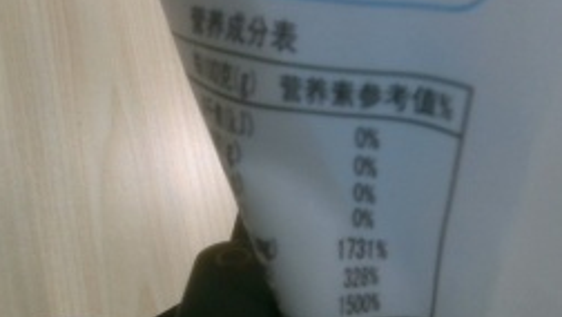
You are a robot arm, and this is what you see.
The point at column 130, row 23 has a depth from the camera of 0.234 metres.
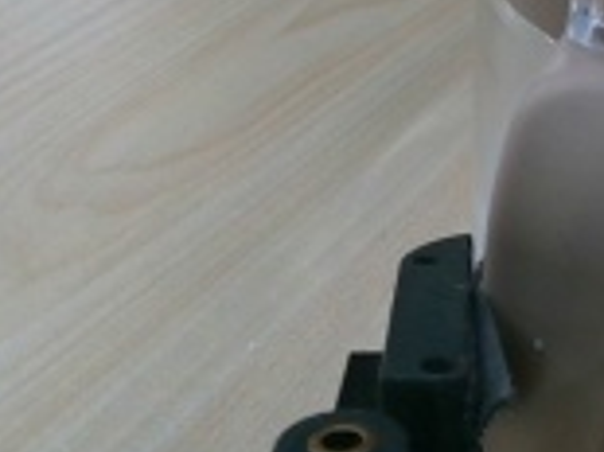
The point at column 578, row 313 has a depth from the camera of 0.066 metres.
